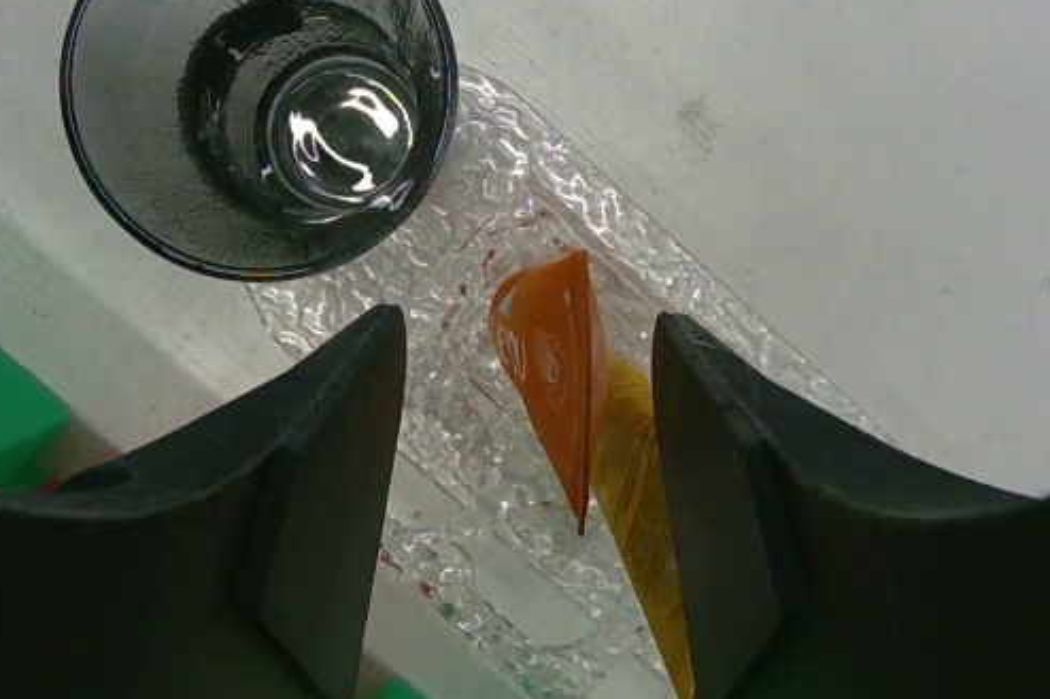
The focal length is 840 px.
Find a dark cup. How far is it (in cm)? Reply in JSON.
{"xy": [260, 60], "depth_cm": 24.0}
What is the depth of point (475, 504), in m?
0.29
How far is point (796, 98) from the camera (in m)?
0.29
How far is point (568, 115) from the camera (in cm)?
29.0
